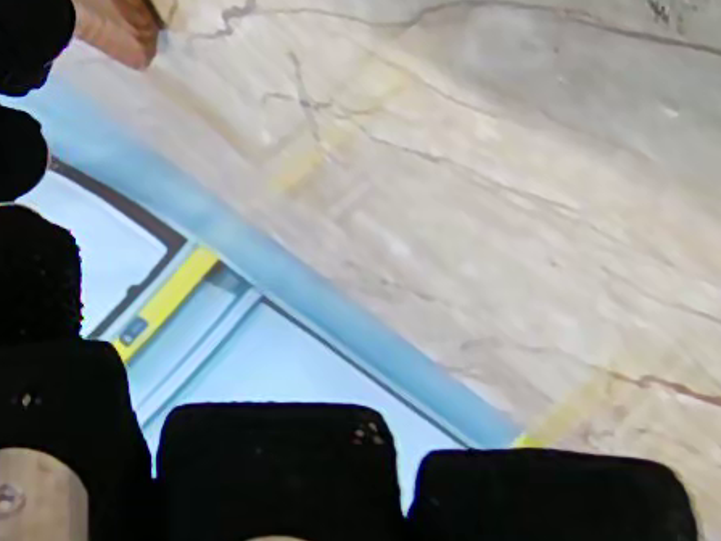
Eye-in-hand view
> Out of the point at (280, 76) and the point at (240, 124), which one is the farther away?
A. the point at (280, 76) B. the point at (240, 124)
B
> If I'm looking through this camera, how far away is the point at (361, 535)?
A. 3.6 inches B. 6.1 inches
A
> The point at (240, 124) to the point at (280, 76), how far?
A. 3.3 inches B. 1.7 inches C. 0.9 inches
A
